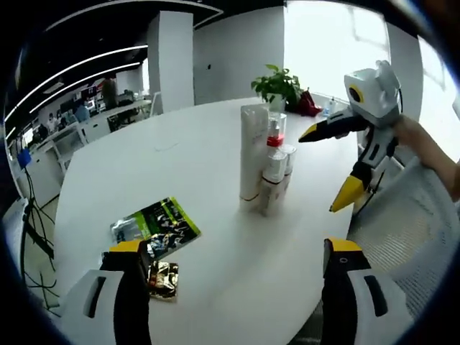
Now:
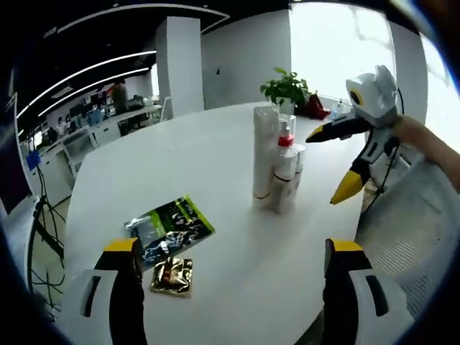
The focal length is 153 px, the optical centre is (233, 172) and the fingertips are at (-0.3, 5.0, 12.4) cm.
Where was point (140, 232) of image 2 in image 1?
[126, 234]
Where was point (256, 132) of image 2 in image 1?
[243, 132]
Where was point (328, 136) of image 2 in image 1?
[323, 136]
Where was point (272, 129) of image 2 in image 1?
[261, 128]
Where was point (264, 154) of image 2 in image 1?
[252, 156]
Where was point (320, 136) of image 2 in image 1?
[313, 136]
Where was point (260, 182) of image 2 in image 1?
[247, 184]
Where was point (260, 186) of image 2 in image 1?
[248, 188]
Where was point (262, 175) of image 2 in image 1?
[250, 176]
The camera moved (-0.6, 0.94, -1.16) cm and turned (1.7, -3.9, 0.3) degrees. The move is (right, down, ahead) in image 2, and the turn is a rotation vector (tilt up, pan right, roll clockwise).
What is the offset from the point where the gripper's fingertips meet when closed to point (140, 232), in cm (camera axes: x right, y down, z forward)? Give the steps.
Same point in image 1: (126, 234)
Lens distortion: too large to triangulate
Depth ≈ 23.3 cm
Right of the camera ≈ -17.4 cm
Down from the camera ≈ 11.2 cm
Offset = (right, down, depth) − fingertips = (-17.4, 11.2, 23.3) − (-0.3, 5.0, 12.4) = (-17.1, 6.2, 10.9) cm
Between the fingers? no
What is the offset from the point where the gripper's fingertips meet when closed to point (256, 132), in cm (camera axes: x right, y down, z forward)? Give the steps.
Same point in image 1: (243, 132)
Lens distortion: small
Without the rotation = (243, 132) rotated by (-1.7, 3.9, -0.3) degrees = (253, 136)
Disparity in y = 136 − 132 = 4 px, too small to triangulate
Depth ≈ 20.2 cm
Right of the camera ≈ 3.1 cm
Down from the camera ≈ -5.5 cm
Offset = (right, down, depth) − fingertips = (3.1, -5.5, 20.2) − (-0.3, 5.0, 12.4) = (3.4, -10.5, 7.8) cm
Between the fingers? no
